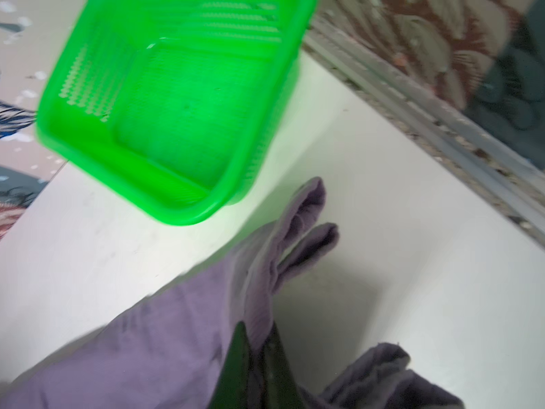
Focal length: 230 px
Tell me how far it is between the spot at pixel <425, 108> and the spot at pixel <371, 48>. [metres] Tell me briefly.
=> Estimated: 0.103 meters.
Figure out whether the spot at pixel <453, 318> or the spot at pixel <325, 69> is nearer the camera. Tell me briefly.
=> The spot at pixel <453, 318>, it seems.
Estimate how far from the lens the spot at pixel <113, 215> is. [metres] Answer in a sentence.
=> It's roughly 0.354 meters from the lens.
Give the depth of the spot at pixel <185, 311> relative to the camera. [metres] Tell me briefly.
=> 0.258 meters from the camera.
If you stretched a string from the spot at pixel <453, 318> straight to the spot at pixel <185, 311>, how long would it be (metres)? Tell me briefly.
=> Best guess: 0.256 meters.
